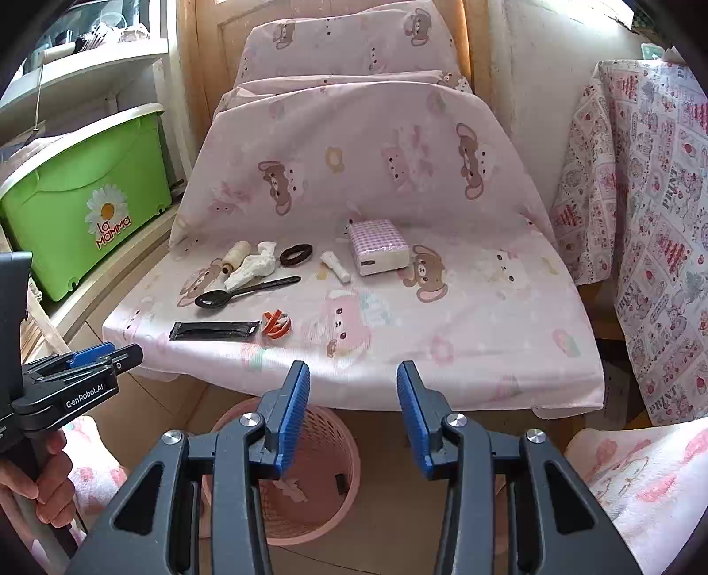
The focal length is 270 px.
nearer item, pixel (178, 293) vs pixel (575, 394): Pixel (575, 394).
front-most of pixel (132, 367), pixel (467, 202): Pixel (132, 367).
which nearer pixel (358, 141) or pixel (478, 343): Pixel (478, 343).
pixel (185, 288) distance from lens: 29.6 cm.
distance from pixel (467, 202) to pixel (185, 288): 37.6 cm.
